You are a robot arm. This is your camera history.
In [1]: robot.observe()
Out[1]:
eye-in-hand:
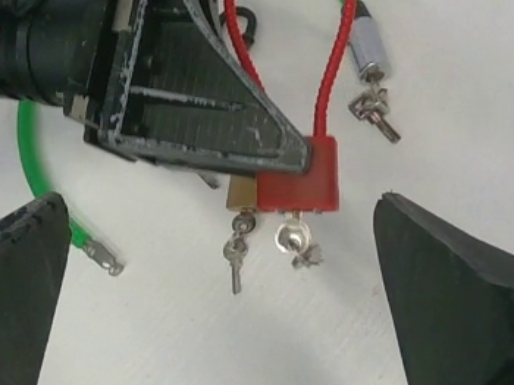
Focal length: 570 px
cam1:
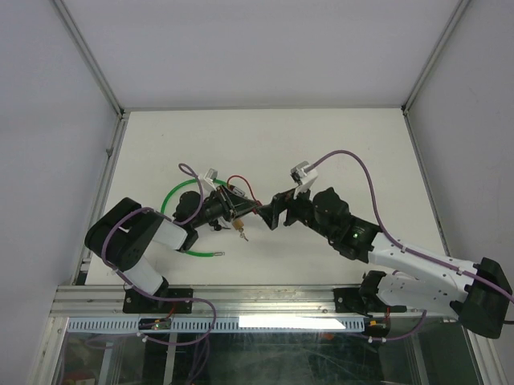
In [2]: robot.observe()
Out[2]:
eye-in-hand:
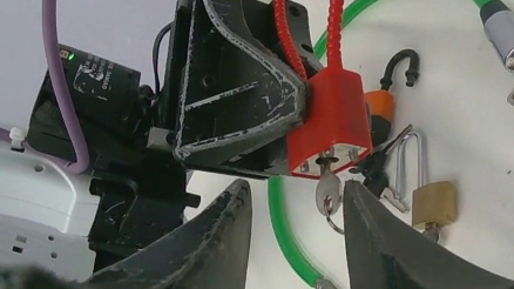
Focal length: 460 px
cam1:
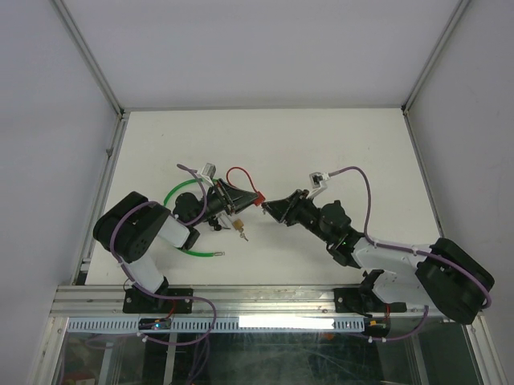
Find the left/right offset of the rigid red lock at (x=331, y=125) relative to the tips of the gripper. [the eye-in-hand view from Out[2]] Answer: 1.1 cm to the right
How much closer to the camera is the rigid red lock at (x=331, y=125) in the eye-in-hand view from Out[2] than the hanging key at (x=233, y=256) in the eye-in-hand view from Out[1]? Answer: 20.1 cm
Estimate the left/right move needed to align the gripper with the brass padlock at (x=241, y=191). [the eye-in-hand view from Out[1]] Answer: 0.9 cm to the right
